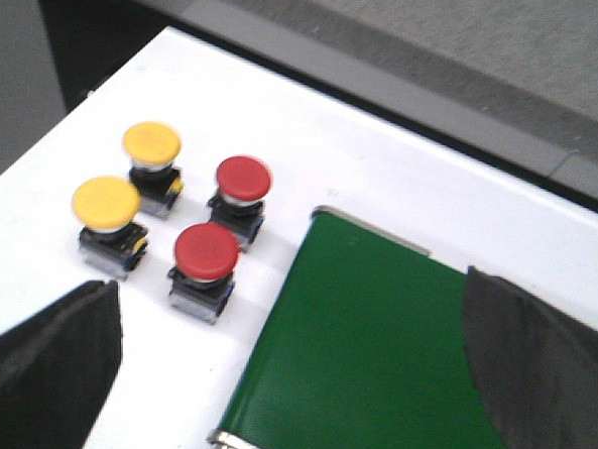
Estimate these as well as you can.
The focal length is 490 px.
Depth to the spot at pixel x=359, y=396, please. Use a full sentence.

From the lens, the spot at pixel x=359, y=396 is about 268 mm away.

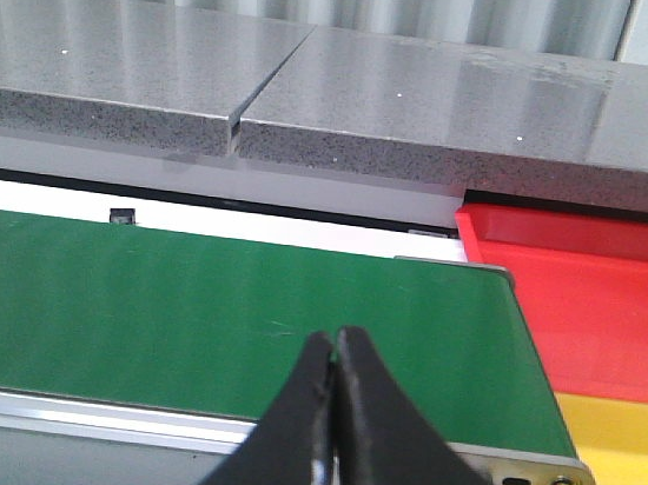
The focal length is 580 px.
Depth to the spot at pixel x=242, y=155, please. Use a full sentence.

From the lens, the spot at pixel x=242, y=155 is about 542 mm away.

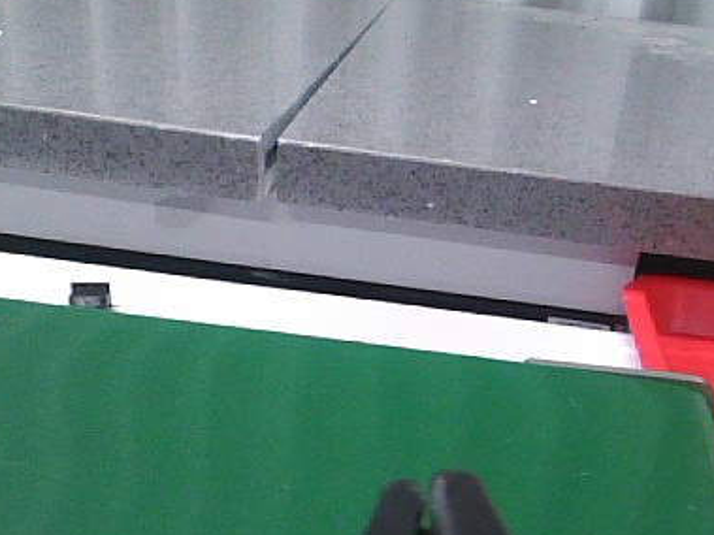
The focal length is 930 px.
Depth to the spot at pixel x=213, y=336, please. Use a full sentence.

From the lens, the spot at pixel x=213, y=336 is about 379 mm away.

